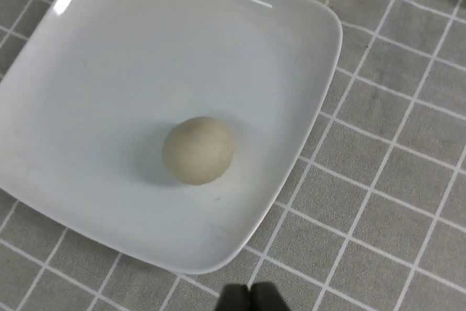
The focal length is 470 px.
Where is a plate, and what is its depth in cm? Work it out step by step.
Position in the image: (130, 66)
Endpoints: (34, 32), (291, 166)
Size in pixels = √((291 - 34)² + (166 - 32)²) = 290 px
Physical size ≈ 23.5 cm
Distance = focal length · physical size / size in pixels = 470 · 23.5 / 290 = 38.1 cm
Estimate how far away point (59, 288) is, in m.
0.356
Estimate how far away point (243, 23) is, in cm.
38.4
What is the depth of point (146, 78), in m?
0.386
